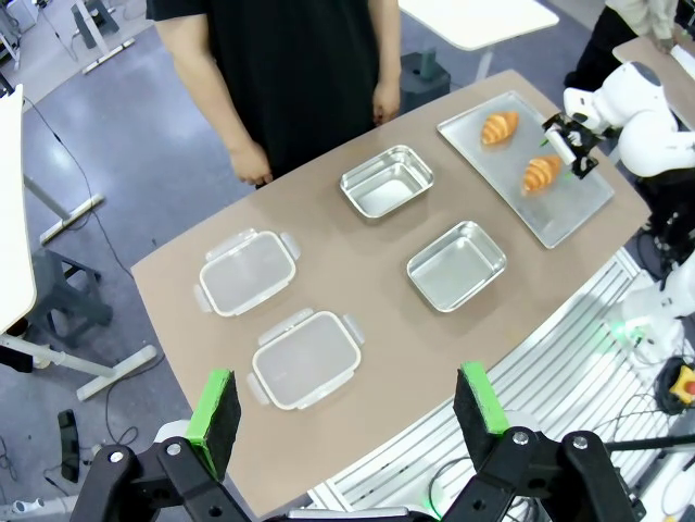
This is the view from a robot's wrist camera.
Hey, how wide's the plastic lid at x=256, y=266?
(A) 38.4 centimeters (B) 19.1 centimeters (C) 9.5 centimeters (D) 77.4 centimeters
B

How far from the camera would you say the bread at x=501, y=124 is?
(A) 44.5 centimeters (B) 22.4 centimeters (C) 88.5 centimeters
C

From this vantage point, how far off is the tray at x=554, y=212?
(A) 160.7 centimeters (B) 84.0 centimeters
B

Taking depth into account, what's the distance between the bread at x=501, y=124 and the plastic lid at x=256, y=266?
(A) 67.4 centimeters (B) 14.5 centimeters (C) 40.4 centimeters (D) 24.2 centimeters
A

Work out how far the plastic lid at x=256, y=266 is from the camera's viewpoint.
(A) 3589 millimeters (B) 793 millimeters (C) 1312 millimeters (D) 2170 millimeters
B

